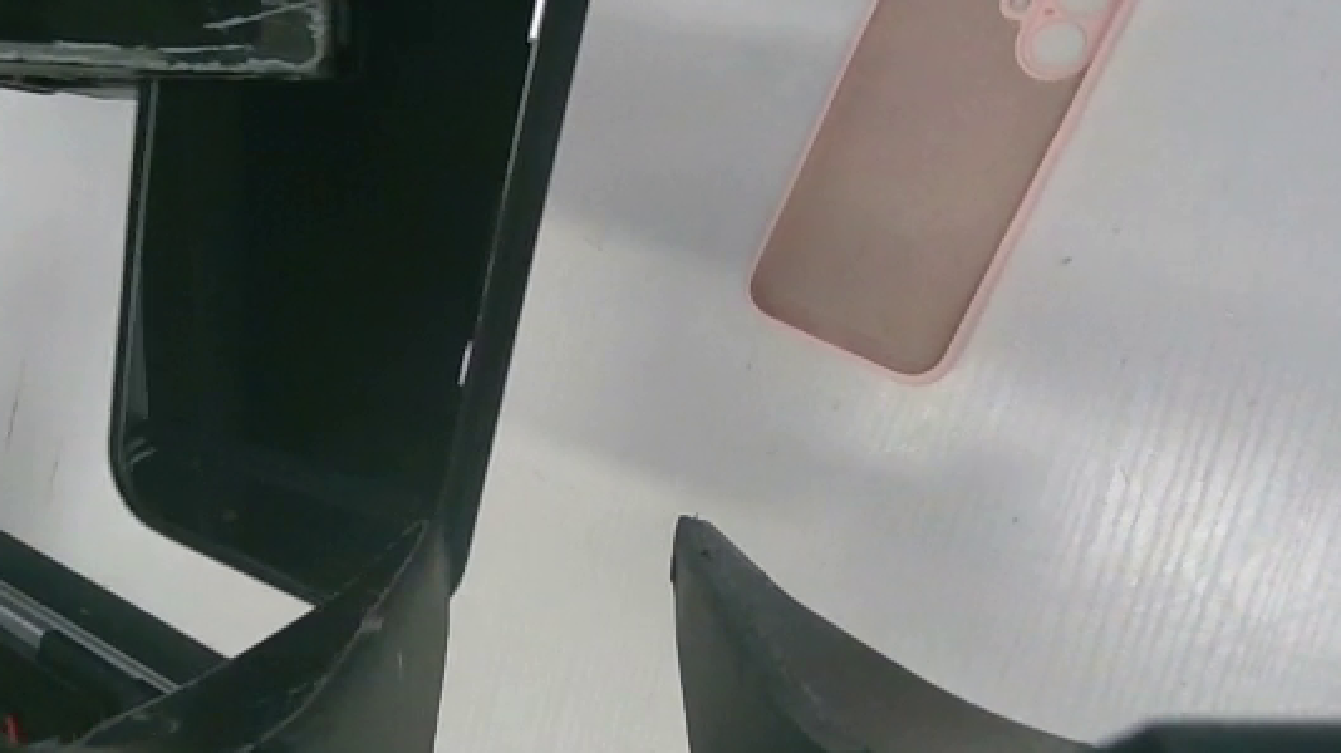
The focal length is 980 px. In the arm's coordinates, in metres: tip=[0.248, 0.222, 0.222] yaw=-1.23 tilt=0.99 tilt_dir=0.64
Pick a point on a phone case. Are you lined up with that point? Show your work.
Phone case: pixel (947, 139)
Going straight down, the gripper lands at: (821, 498)
Gap right in the image ≈ 0.044 m
Gap up in the image ≈ 0.118 m
Image right, in the arm's axes = (cos(yaw), sin(yaw)) = (cos(-1.23), sin(-1.23)) = (0.334, -0.942)
Image up, in the arm's axes = (-sin(yaw), cos(yaw)) = (0.942, 0.334)
Move = gap right × image right + gap up × image up = 0.044 × (0.334, -0.942) + 0.118 × (0.942, 0.334) = (0.126, -0.002) m
New position = tip + move = (0.248, 0.222) + (0.126, -0.002) = (0.374, 0.220) m
Length of the move = √(0.126² + (-0.002)²) = 0.126 m
Lined up (within 0.02 m)? 0.126 ≥ 0.02, so no
